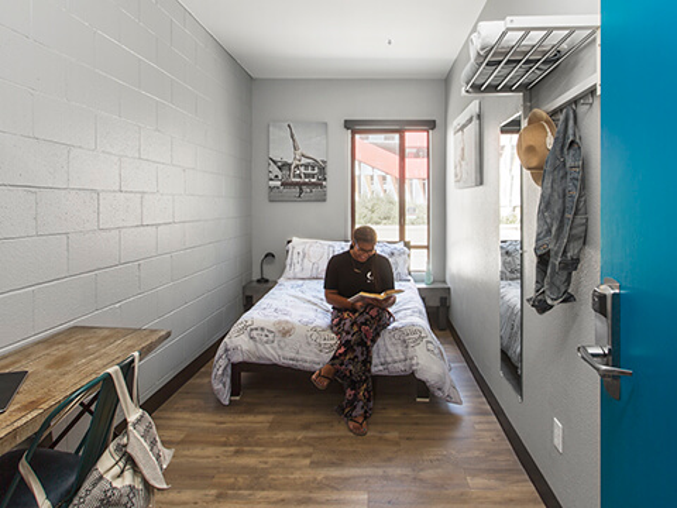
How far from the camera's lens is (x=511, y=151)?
2754mm

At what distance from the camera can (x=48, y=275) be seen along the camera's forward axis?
77.8 inches

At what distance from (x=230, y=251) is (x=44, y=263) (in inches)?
103

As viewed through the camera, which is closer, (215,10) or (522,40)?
(522,40)

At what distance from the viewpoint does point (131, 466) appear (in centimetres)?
121

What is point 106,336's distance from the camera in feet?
6.49

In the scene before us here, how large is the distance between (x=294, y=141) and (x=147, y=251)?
275 cm

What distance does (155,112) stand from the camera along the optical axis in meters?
2.95

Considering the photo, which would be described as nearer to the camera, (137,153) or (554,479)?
(554,479)

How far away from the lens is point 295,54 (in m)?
4.50

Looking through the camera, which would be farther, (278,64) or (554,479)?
(278,64)

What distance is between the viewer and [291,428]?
2.92 metres

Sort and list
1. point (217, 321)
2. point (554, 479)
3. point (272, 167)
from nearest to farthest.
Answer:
point (554, 479), point (217, 321), point (272, 167)

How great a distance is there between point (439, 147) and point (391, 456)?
3552 millimetres

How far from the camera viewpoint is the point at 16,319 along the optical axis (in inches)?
70.3

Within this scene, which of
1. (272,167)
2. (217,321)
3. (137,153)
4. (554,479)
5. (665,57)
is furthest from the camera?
(272,167)

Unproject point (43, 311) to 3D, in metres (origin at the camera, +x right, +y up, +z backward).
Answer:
(-1.16, -0.22, -1.94)

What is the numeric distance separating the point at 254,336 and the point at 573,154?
6.94ft

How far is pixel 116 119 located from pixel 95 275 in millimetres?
798

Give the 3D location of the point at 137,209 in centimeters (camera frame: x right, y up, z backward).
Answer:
(-110, 24, -274)

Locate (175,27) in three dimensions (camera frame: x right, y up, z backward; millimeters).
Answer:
(-1058, 1467, -3256)

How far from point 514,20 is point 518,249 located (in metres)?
1.25

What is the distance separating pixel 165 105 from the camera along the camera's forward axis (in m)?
3.09
